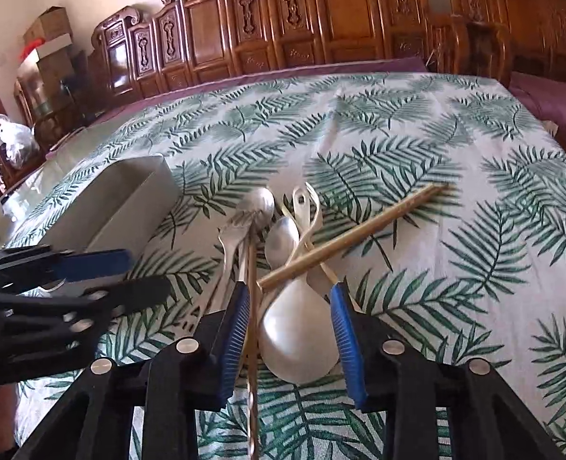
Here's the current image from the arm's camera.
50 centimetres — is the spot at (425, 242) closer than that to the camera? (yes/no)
Yes
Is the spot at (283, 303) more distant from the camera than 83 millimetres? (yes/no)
Yes
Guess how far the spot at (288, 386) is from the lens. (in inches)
6.4 inches
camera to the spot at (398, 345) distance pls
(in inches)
3.0 inches
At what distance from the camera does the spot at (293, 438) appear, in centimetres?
13.6 centimetres
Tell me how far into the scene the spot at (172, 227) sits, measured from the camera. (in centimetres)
30.1 centimetres
